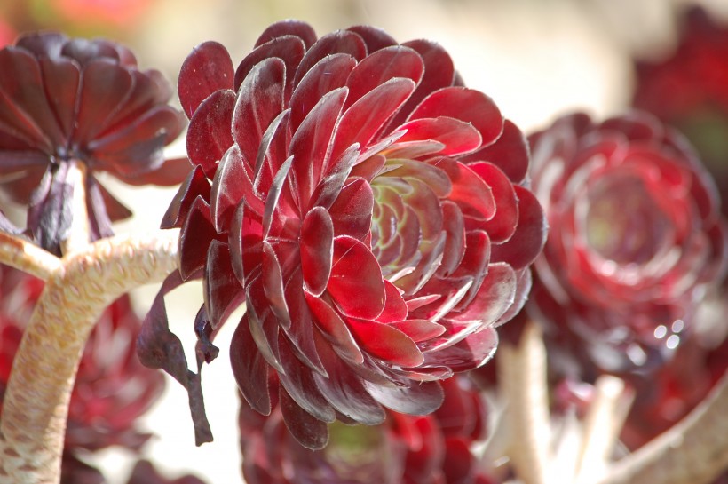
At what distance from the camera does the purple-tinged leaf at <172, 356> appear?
Close to 0.450m.

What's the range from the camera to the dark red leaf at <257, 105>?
About 0.457m.

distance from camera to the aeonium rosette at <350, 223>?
Depth: 0.463m.

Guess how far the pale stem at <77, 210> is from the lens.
0.529m, roughly.

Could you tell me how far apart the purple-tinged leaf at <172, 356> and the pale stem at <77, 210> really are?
roughly 0.109m

